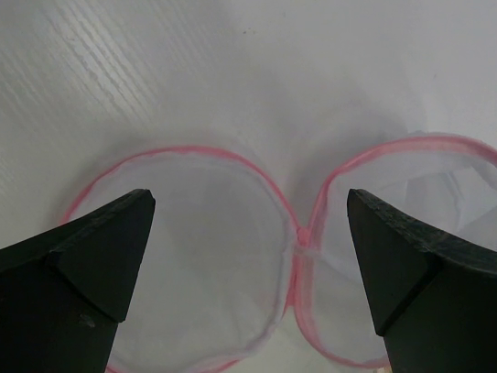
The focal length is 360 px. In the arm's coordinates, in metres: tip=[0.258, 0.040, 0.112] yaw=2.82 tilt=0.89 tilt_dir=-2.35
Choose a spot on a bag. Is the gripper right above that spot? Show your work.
Bag: at (231, 260)
Going straight down, the gripper lands at: (183, 168)
Error right in the picture ≈ 0.031 m
Error up in the picture ≈ -0.069 m
Picture right, in the arm's axes = (cos(yaw), sin(yaw)) = (cos(2.82), sin(2.82)) = (-0.949, 0.316)
Picture up, in the arm's axes = (-sin(yaw), cos(yaw)) = (-0.316, -0.949)
Move = error right × picture right + error up × picture up = 0.031 × (-0.949, 0.316) + (-0.069) × (-0.316, -0.949) = (-0.008, 0.075) m
Target = tip + move = (0.258, 0.040) + (-0.008, 0.075) = (0.250, 0.115) m
Distance to move = √((-0.008)² + 0.075²) = 0.075 m
Lined up (within 0.02 m)? 0.075 ≥ 0.02, so no
